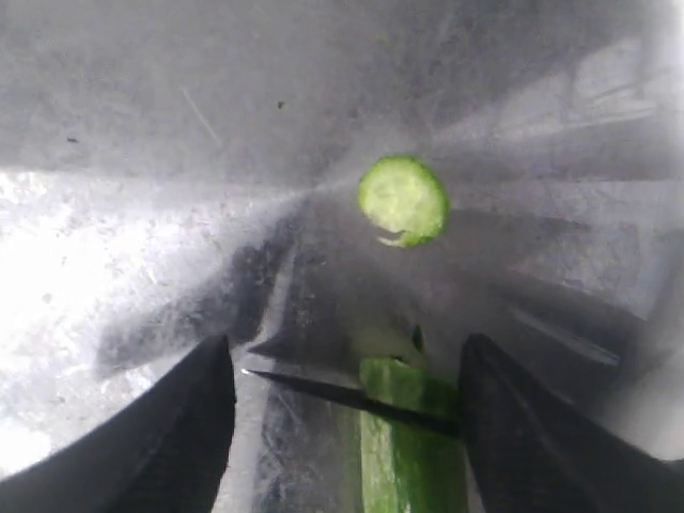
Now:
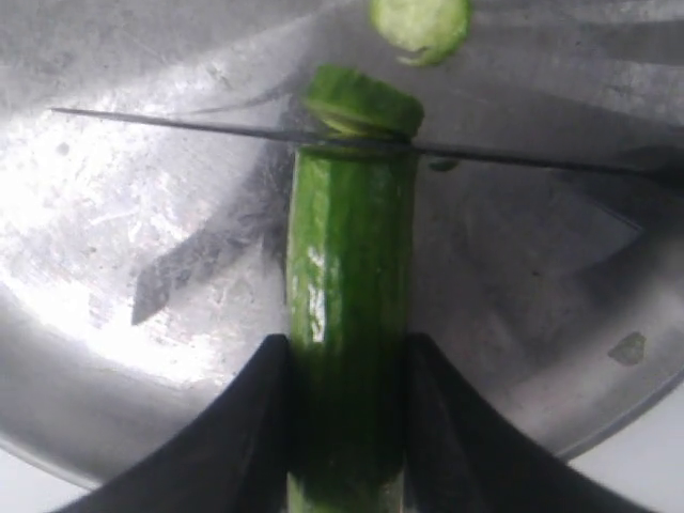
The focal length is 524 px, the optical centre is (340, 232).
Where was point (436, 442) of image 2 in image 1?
on the gripper
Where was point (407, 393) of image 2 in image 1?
on the gripper
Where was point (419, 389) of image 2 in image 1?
on the gripper
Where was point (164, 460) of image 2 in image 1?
on the gripper
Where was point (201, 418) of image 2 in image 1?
on the gripper
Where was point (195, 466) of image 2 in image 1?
on the gripper
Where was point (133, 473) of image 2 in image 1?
on the gripper
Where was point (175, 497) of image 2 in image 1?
on the gripper
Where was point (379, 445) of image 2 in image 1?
out of view
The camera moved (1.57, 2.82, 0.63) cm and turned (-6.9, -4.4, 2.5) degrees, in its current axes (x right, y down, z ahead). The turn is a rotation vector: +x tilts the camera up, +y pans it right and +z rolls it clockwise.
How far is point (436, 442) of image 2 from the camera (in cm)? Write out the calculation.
In image 1: it moves with the camera, so can't triangulate
Estimated depth ≈ 8.2 cm
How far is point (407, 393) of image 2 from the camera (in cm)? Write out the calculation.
In image 1: it moves with the camera, so can't triangulate
Estimated depth ≈ 10.3 cm
